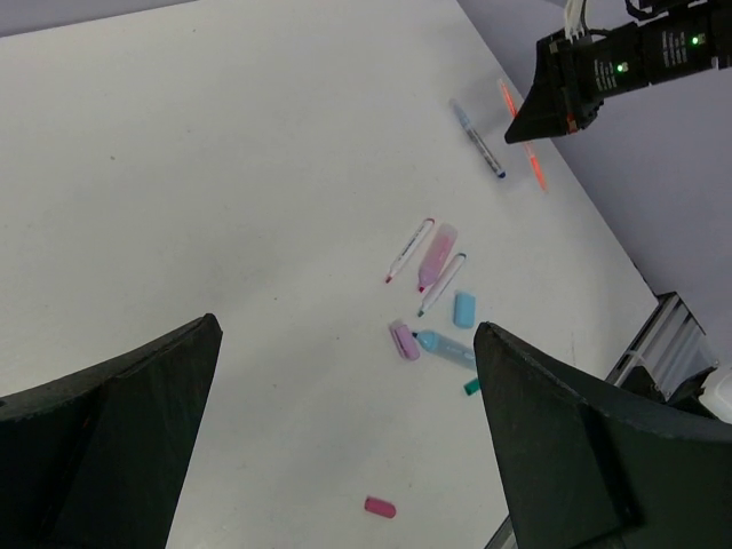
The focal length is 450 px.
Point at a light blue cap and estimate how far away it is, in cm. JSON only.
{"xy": [463, 315], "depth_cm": 54.6}
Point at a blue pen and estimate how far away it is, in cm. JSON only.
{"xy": [461, 114], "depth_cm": 65.8}
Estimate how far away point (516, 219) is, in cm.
65.1
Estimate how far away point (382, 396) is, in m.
0.483
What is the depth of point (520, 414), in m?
0.107
